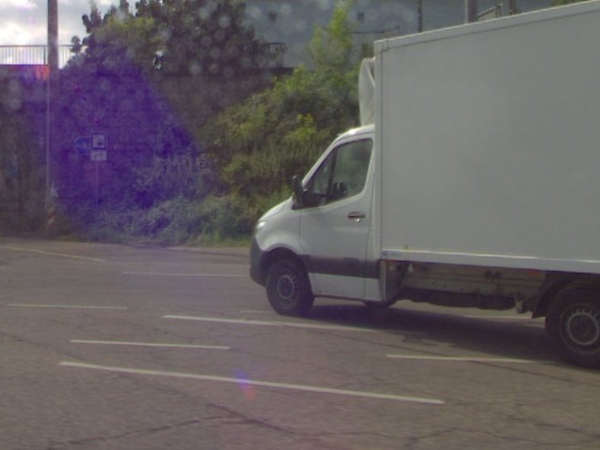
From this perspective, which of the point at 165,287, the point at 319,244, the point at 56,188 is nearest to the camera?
the point at 319,244

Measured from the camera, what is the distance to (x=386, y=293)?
9895mm

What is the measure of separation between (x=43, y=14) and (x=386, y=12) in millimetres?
37639

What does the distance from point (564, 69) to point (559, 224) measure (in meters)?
1.30

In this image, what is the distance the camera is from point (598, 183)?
765 centimetres

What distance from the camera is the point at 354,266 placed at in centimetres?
935

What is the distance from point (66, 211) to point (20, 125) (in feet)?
17.3

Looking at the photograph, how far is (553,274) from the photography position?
791 cm

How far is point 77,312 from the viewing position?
36.0ft

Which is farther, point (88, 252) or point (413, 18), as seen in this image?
point (413, 18)

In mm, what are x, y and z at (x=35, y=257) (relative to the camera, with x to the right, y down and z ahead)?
(-7697, 980, 23397)

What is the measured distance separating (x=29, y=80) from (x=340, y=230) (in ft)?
84.6

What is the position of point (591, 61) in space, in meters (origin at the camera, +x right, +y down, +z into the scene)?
(2.41, -1.36, 7.65)

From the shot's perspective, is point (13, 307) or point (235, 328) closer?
point (235, 328)

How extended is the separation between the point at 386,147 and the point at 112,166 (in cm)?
2550

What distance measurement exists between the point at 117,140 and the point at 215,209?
28.3 feet

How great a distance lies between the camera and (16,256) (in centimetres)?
2398

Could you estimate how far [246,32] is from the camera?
60.1 m

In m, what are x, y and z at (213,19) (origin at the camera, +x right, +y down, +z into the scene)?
(-5.37, -12.29, 51.20)

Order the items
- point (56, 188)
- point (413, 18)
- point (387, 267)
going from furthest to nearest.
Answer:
point (413, 18) > point (56, 188) > point (387, 267)

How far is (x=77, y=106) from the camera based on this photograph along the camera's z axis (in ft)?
107

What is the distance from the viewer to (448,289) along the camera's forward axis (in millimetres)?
9384

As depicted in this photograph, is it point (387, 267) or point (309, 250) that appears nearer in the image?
point (387, 267)
